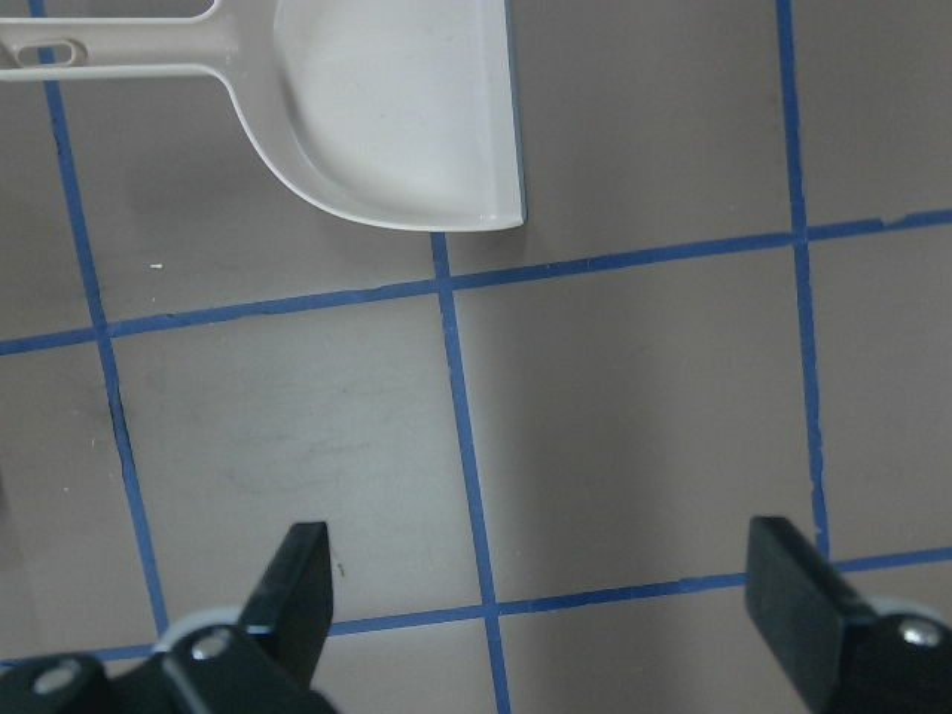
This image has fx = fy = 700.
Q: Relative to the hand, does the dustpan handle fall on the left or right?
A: Left.
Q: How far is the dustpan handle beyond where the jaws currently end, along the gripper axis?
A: 260 mm.
